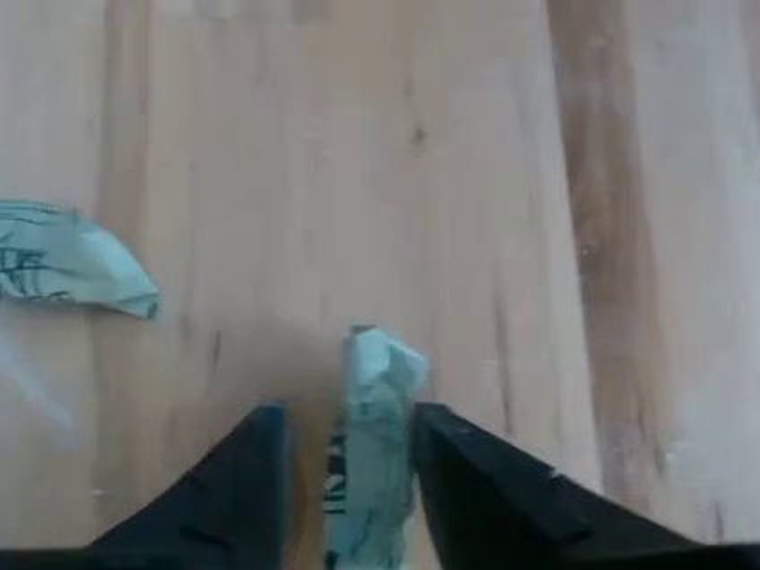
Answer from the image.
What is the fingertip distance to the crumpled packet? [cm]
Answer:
2.4
